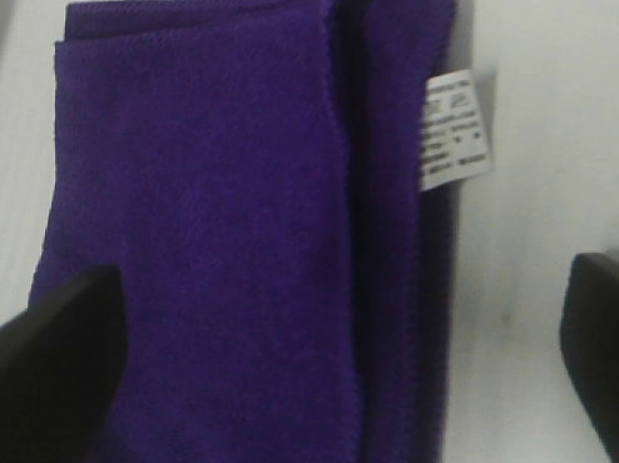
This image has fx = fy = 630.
Q: Give a pixel on a white label, and its distance along the optical axis in mm.
A: (454, 133), 167 mm
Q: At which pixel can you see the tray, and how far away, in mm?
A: Not in view
